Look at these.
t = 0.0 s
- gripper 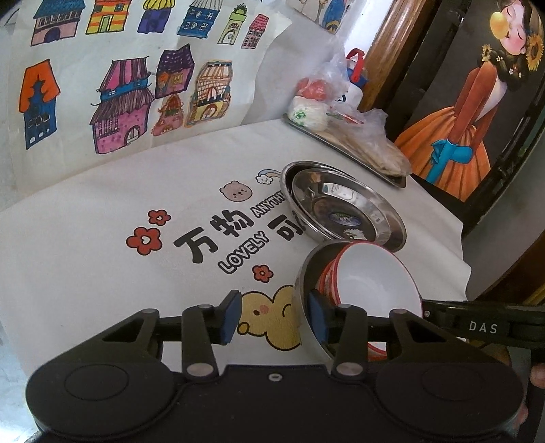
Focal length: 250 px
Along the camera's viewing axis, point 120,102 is 20.9 cm out.
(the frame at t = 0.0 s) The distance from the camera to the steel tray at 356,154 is 48.6 cm.
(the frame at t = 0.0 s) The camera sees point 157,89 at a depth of 23.7 cm.
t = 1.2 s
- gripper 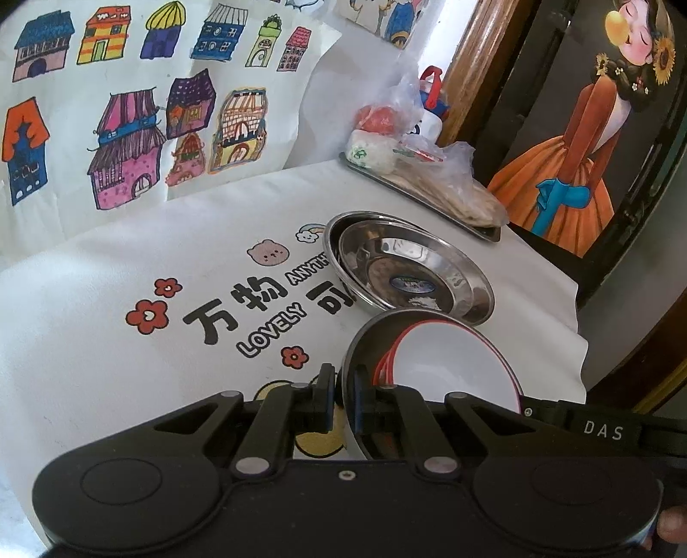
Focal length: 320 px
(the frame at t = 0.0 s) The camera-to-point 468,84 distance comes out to 63.0 cm.
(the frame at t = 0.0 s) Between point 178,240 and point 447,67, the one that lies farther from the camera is point 447,67.
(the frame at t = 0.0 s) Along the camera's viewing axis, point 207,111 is 33.3 cm out.
